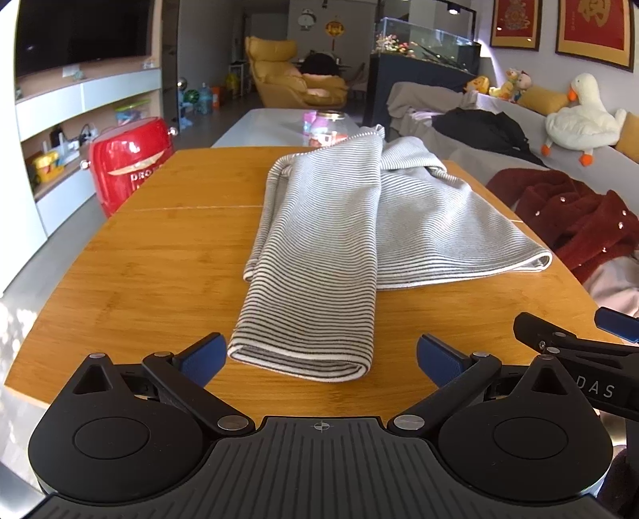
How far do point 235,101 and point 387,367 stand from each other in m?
5.573

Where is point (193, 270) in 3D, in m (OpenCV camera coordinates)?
(-0.113, 0.006, 0.250)

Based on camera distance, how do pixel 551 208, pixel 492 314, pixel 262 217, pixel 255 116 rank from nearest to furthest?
pixel 492 314 < pixel 262 217 < pixel 551 208 < pixel 255 116

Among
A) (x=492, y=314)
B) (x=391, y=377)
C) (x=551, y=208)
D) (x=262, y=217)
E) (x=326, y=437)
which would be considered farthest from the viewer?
(x=551, y=208)

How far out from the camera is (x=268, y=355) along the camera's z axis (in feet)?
0.562

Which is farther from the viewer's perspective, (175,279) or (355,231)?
(355,231)

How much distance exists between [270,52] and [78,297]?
290.1cm

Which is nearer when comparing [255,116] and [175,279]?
[175,279]

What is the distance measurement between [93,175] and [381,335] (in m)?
0.817

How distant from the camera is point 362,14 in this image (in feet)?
14.215

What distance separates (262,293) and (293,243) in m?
0.067

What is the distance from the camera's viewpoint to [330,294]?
0.219 m

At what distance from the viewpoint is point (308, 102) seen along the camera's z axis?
84.71 inches

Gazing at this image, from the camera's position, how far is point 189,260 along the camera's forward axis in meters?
0.261

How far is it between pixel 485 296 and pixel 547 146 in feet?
5.338

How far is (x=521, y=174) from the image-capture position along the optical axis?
851 millimetres

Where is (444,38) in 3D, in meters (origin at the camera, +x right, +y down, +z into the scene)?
(1.150, -2.091, 2.004)

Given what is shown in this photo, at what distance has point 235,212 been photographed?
1.106 ft

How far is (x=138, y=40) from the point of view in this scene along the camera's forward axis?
1.619m

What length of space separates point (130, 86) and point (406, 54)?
2340 mm

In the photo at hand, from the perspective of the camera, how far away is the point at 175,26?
2010 millimetres

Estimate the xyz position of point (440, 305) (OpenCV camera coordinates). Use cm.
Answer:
(10.1, 3.5, 23.7)
